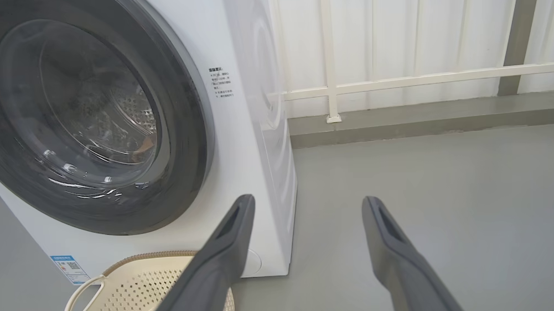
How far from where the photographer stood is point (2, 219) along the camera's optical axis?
3.658 feet

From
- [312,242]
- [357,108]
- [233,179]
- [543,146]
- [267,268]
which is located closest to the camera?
[233,179]

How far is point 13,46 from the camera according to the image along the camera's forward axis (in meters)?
0.445

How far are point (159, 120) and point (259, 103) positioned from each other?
171mm

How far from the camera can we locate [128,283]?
601 millimetres

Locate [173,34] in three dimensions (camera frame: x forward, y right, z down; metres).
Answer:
(0.393, -0.145, -0.171)

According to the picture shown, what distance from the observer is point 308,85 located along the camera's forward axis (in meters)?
1.178

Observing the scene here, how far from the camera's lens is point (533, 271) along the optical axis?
0.497 m

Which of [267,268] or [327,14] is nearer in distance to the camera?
[267,268]

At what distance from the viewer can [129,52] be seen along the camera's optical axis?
40.0cm

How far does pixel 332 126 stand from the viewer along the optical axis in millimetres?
1166

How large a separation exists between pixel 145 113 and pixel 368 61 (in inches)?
37.49

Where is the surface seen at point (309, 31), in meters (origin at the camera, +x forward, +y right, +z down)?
(1.083, 0.129, -0.499)

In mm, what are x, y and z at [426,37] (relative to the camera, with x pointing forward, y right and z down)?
(1078, 623, -494)

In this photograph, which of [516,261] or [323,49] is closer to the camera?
[516,261]

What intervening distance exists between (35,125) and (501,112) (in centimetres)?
149.1

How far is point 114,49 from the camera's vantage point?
41.0 cm

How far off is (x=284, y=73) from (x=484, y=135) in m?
0.874

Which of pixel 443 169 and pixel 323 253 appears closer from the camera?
pixel 323 253

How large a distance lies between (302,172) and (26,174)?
0.759 metres

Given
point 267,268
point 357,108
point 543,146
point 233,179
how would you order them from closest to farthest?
point 233,179, point 267,268, point 543,146, point 357,108

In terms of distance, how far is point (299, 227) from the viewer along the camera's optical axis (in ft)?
2.514

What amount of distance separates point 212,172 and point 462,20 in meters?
1.171
